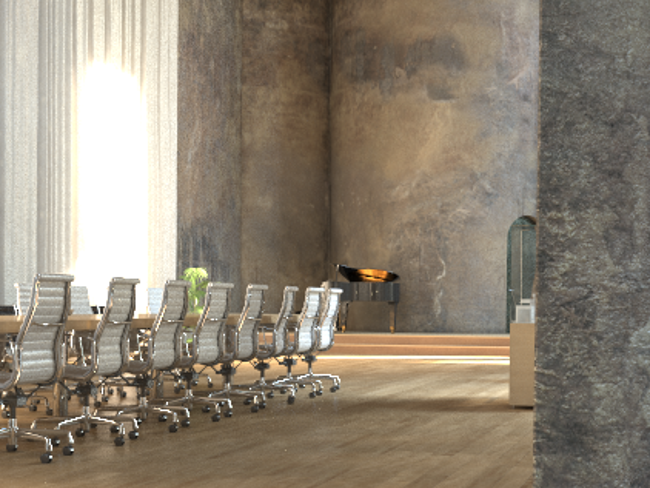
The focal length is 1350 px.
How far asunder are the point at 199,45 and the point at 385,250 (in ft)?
17.4

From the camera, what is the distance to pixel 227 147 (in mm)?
26570

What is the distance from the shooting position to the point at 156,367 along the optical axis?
9163 millimetres

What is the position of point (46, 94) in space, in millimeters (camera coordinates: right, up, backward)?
(-3777, 2012, -18608)

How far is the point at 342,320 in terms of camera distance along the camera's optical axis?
25893mm

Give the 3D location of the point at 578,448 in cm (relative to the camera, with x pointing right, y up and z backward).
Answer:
(85, -69, -452)

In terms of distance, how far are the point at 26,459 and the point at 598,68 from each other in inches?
164

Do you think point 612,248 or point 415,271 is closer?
point 612,248

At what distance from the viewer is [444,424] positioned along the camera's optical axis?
32.2 ft

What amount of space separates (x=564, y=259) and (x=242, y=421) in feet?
18.6

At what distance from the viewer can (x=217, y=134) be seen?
26042mm

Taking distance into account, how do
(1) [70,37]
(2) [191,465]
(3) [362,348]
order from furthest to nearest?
(3) [362,348] > (1) [70,37] > (2) [191,465]

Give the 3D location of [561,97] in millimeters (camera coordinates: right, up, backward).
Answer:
(792, 485, -4595)

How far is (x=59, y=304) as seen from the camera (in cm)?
750

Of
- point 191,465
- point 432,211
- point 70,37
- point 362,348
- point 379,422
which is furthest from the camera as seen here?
point 432,211

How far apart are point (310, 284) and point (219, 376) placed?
39.5ft

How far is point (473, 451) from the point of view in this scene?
26.1 ft

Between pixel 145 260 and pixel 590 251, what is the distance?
17.8 metres

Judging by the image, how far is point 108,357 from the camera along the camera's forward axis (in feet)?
27.3

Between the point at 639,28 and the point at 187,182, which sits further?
the point at 187,182

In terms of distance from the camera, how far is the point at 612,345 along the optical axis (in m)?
4.51

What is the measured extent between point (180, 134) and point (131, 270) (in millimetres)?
3530

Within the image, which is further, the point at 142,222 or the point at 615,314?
the point at 142,222
